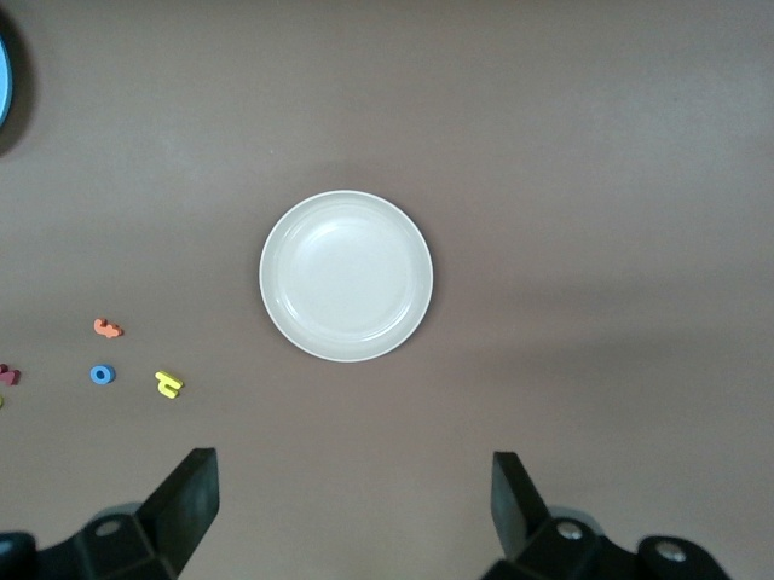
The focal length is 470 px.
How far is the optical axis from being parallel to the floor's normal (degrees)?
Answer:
10
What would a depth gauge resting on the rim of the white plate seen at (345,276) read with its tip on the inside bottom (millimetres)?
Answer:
20
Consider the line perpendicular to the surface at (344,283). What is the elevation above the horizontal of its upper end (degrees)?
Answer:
89
